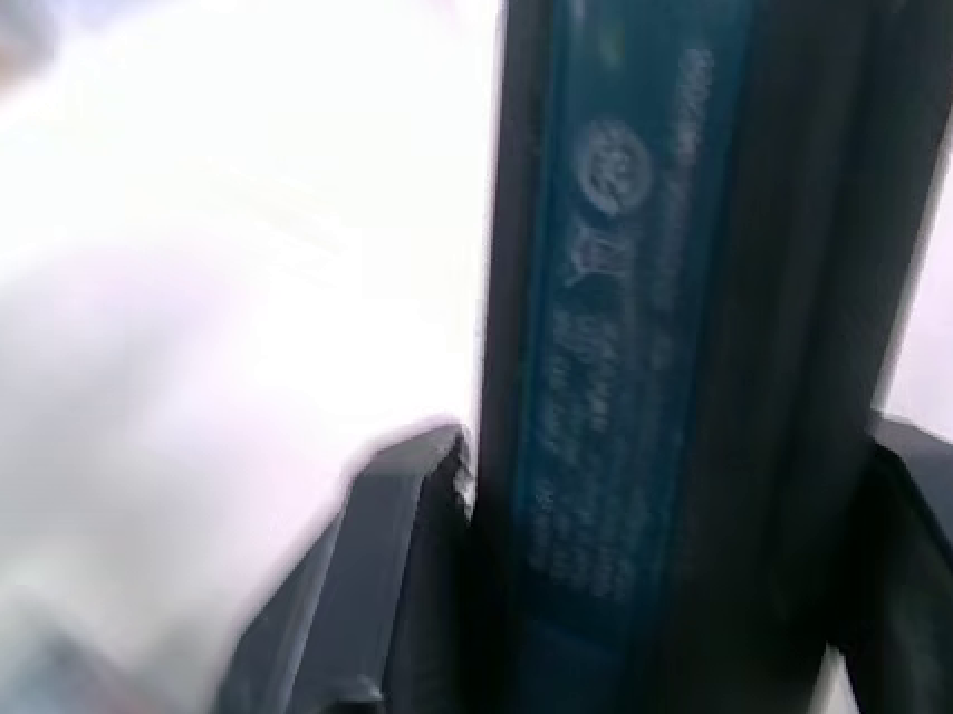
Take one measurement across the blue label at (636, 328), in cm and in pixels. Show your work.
Physical size ≈ 1.3 cm
Edge pixels: (529, 311), (699, 339)
Size in pixels = √((699 − 529)² + (339 − 311)²) = 172 px
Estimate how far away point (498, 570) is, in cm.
7.5
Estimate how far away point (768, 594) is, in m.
0.070
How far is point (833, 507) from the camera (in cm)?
6.9
